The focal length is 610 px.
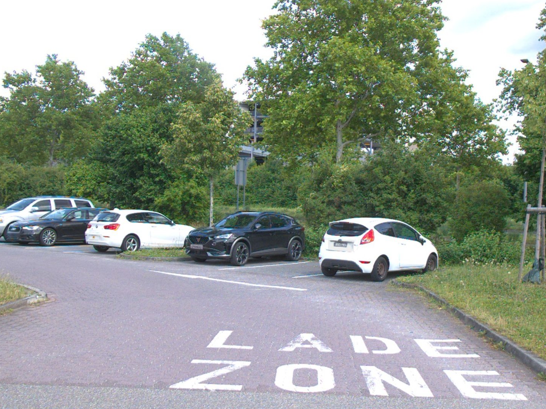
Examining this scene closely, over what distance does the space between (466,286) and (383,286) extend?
7.41 feet

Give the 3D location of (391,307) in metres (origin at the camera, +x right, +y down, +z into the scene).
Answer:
(1.98, 1.64, 10.17)

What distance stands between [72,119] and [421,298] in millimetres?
45211

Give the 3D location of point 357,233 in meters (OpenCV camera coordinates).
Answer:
(2.03, 0.68, 14.63)

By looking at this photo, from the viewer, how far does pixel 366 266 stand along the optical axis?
1430 cm

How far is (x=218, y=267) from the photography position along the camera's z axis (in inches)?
661

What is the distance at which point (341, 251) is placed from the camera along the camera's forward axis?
14.6 metres

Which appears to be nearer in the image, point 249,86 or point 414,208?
point 414,208

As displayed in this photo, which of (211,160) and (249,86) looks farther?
(249,86)

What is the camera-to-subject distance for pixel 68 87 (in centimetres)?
5269

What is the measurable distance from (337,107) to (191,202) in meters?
9.16

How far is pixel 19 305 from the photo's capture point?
9.05 metres

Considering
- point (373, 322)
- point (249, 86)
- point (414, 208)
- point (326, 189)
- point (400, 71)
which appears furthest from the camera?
point (249, 86)

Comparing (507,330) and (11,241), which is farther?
(11,241)

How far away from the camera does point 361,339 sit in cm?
740

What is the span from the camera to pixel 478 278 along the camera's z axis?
480 inches

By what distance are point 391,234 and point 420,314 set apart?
561 centimetres

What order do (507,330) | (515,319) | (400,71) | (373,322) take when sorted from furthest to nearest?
(400,71)
(373,322)
(515,319)
(507,330)

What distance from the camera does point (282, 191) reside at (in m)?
76.9

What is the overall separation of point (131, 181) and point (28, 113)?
25300 mm

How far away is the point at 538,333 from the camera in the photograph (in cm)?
716

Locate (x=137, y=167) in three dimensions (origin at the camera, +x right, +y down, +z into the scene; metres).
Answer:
(-7.19, -1.91, 32.99)

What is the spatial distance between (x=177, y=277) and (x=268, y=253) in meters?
5.32
